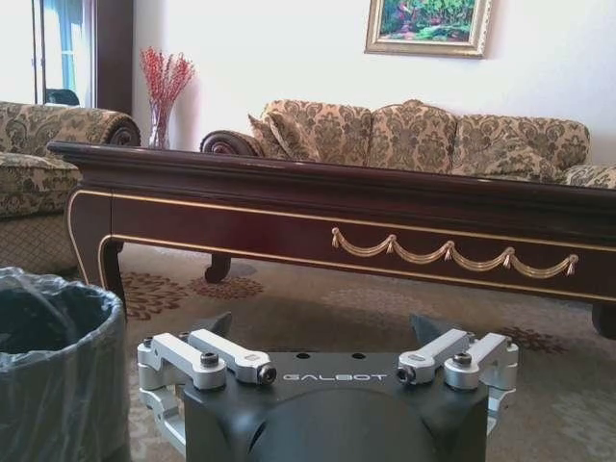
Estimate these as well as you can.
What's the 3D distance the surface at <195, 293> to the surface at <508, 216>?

44.2 in

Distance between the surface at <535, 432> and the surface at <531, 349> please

18.7 in

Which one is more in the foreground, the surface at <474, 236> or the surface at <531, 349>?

the surface at <474, 236>

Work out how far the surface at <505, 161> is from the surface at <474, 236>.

67.5 in

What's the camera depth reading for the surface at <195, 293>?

57.0 in

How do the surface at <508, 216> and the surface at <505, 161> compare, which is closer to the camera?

the surface at <508, 216>

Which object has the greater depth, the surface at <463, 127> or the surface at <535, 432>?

the surface at <463, 127>

